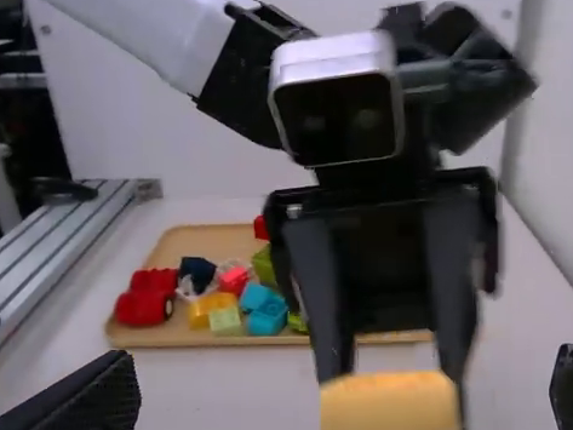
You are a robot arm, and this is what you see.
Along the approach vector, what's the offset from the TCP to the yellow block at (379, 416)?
1.0 centimetres
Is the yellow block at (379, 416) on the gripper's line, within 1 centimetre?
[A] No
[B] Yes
A
